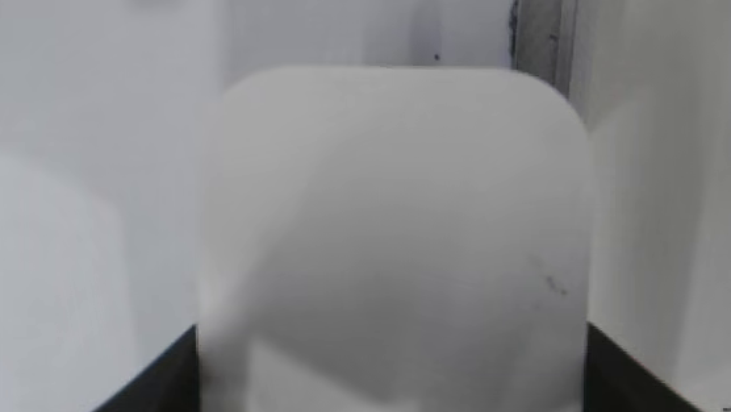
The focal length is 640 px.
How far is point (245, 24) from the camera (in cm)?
15.7
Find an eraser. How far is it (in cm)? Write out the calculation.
Location: (393, 263)
Edge pixels: (199, 315), (585, 318)
Size in pixels = √((585 - 199)² + (318 - 315)²) = 386 px
Real size ≈ 6.0 cm
Distance = focal length × real size / size in pixels = 640 × 6.0 / 386 = 9.9 cm
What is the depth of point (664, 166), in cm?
17.2
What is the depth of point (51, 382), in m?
0.179
